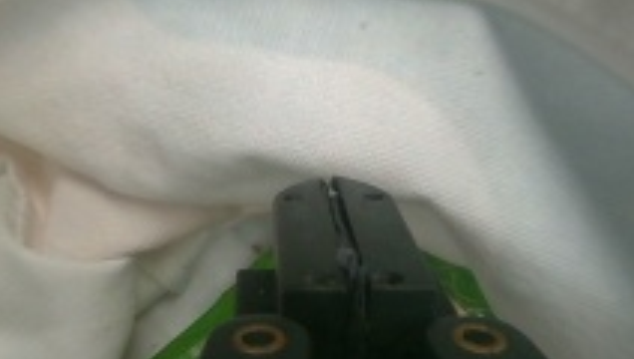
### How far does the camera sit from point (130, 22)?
14.5 cm.

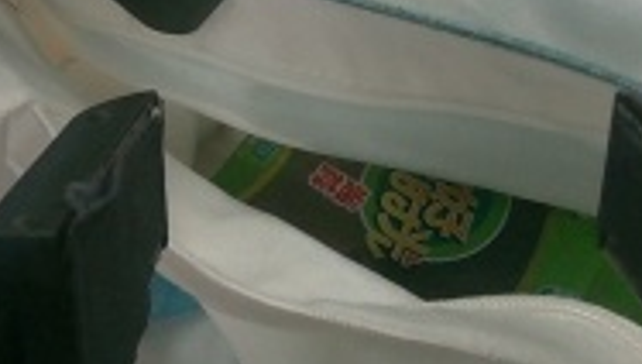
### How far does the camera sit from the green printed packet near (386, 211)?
24.6 cm.

